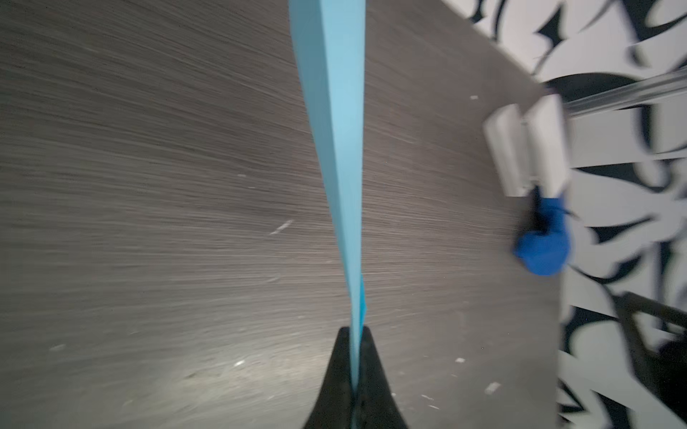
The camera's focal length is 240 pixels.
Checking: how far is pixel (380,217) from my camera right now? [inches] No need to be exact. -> Depth: 11 in.
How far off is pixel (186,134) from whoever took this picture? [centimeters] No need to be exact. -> About 19 cm from the camera.
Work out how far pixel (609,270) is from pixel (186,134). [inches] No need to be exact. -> That's roughly 33 in.
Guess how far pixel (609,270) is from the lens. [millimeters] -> It's roughly 548 mm from the lens.
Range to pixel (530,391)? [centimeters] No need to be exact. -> Maybe 48 cm.
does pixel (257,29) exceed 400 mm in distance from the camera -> no
